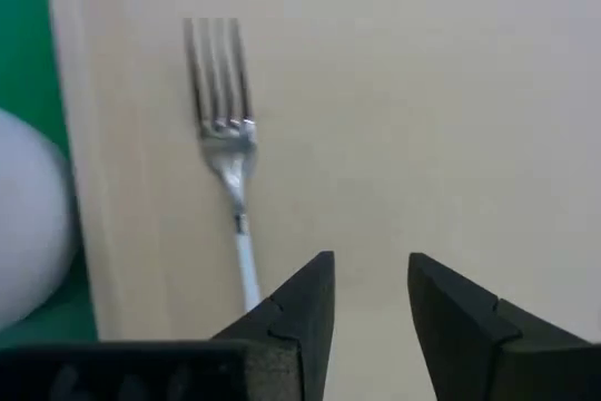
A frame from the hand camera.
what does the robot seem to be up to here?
it looks like it's getting ready to pick up a piece of cutlery.
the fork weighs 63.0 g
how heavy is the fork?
the fork weighs 63.0 g.
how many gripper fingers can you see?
there are two gripper fingers.
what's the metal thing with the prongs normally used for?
picking up and eating food
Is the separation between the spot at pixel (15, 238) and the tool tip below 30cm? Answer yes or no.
Yes.
